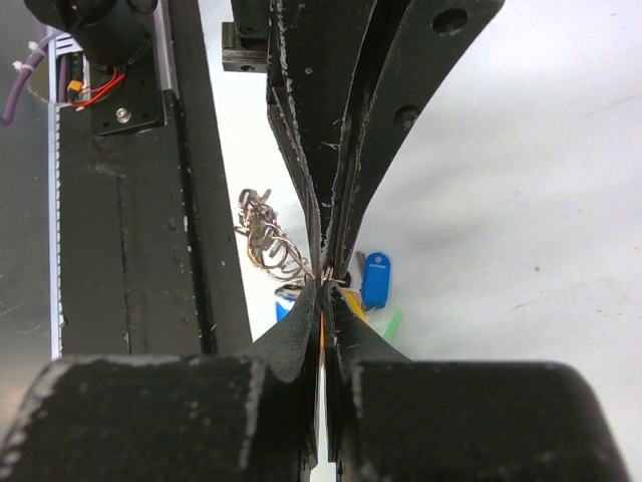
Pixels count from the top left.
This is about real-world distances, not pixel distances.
The straight-line distance between the spot at (618,328) and the spot at (164,49) is 50.8 cm.
The straight-line distance between the spot at (393,306) and the spot at (303,152) is 23.5 cm.
The straight-line distance between the spot at (149,108) and the spot at (65,161) is 9.9 cm.
The spot at (65,161) is at a depth of 38.9 cm.
From where the picture was taken, the spot at (393,306) is about 33.3 cm away.
Looking at the spot at (77,134) and the spot at (303,152), the camera sits closer to the spot at (303,152).
From where the picture was taken, the spot at (149,108) is about 39.3 cm away.
Of the spot at (164,49) and the spot at (618,328), the lower depth value goes to the spot at (618,328).
